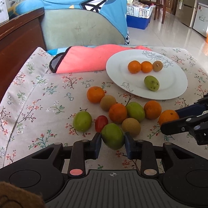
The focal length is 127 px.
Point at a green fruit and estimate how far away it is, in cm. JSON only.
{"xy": [112, 135], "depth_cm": 14.4}
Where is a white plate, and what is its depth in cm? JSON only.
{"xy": [173, 75], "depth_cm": 29.6}
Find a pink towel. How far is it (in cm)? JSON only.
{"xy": [83, 59], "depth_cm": 30.1}
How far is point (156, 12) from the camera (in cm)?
209.6
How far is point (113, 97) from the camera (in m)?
0.223
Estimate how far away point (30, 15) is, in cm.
24.0
